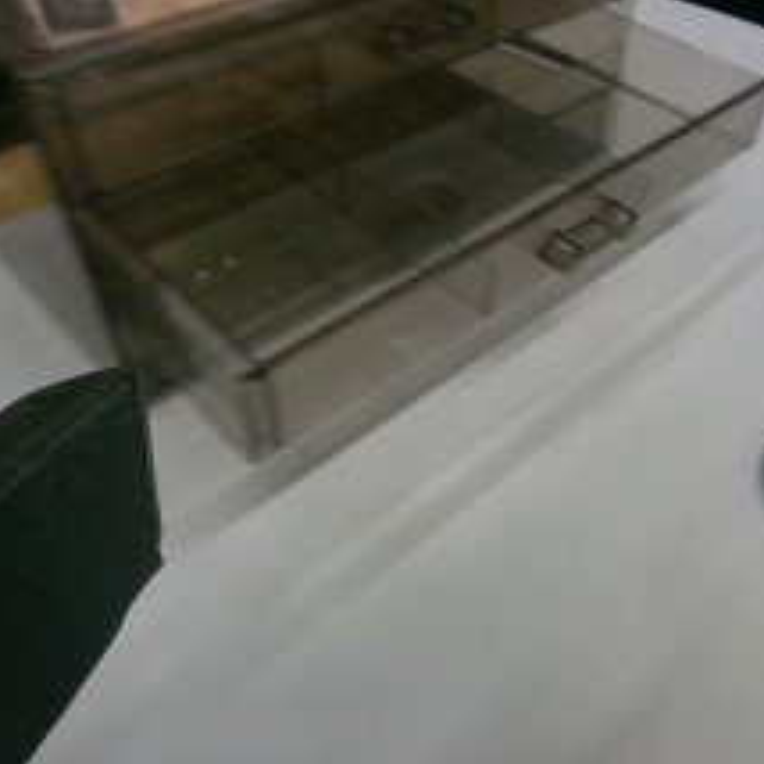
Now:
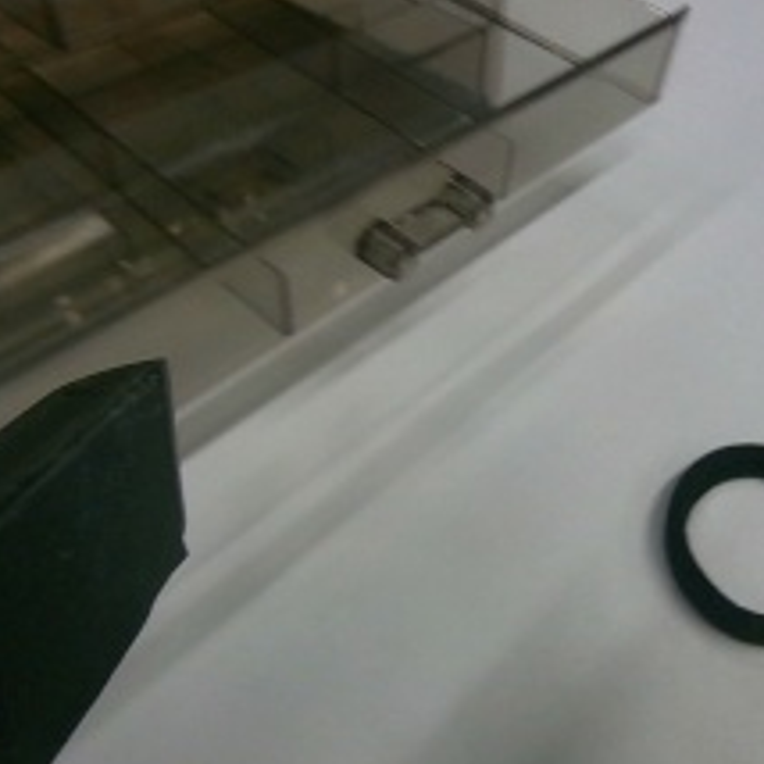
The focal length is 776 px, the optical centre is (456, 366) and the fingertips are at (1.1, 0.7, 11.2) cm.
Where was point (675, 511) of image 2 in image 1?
out of view
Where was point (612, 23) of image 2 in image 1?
[717, 86]
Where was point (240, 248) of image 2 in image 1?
[458, 248]
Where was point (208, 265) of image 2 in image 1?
[420, 265]
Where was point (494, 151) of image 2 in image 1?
[633, 183]
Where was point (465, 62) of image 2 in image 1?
[586, 118]
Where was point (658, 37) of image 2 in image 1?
[755, 96]
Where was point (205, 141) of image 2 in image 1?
[405, 176]
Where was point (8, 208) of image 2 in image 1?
[257, 231]
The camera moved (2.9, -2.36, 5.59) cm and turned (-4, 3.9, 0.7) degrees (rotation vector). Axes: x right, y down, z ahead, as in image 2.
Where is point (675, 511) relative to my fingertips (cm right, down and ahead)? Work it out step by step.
Match in image 1: out of view, so can't triangulate
Estimated depth ≈ 17.5 cm
Right of the camera = (x - centre x) · depth / focal length = (675 - 456) · 17.5 / 776 = 4.9 cm
Down from the camera = (y - centre y) · depth / focal length = (511 - 366) · 17.5 / 776 = 3.3 cm
From the fingertips = (right, down, depth) - fingertips = (4.9, 3.3, 17.5) - (1.1, 0.7, 11.2) = (3.8, 2.6, 6.3) cm
Would closing now pinch that exact spot? no
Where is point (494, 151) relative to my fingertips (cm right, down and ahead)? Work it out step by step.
Match in image 1: (633, 183)
Lens distortion: small
Without the rotation = (633, 183) rotated by (4, -3.9, -0.7) degrees = (578, 126)
Disparity in x = 578 - 494 = 84 px
Pixels from centre = 578 - 456 = 122 px
Depth = (focal length · move right - pixels from centre · move ahead) / disparity = (776 · 2.9 - 122 · 5.59) / 84 = (2250.4 - 681.98) / 84 = 1568.42 / 84 = 18.7 cm
Right of the camera = (x - centre x) · depth / focal length = (494 - 456) · 18.7 / 776 = 0.9 cm
Down from the camera = (y - centre y) · depth / focal length = (151 - 366) · 18.7 / 776 = -5.2 cm
From the fingertips = (right, down, depth) - fingertips = (0.9, -5.2, 18.7) - (1.1, 0.7, 11.2) = (-0.2, -5.9, 7.5) cm
Would closing now pinch that exact spot? no
